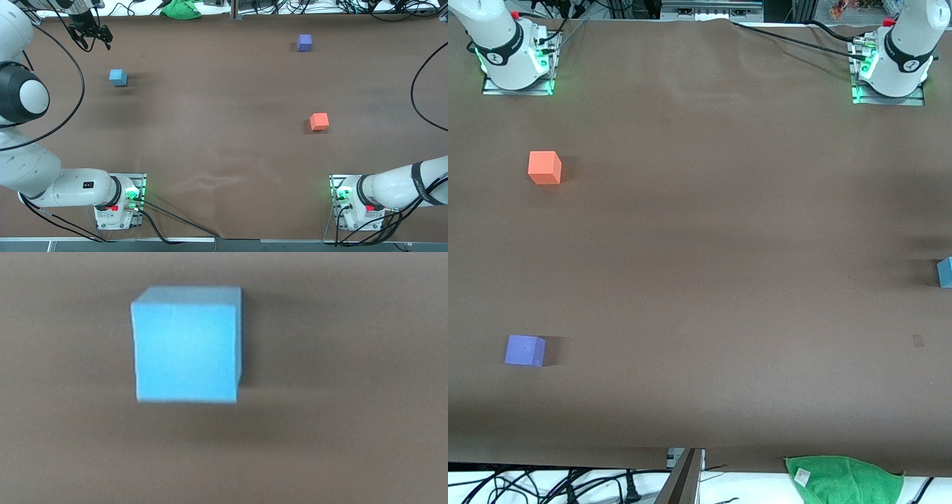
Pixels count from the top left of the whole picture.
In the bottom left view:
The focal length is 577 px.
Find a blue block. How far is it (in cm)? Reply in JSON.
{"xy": [186, 343], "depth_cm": 34.8}
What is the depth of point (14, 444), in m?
0.436
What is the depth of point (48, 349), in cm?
40.8
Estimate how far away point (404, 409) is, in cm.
40.3
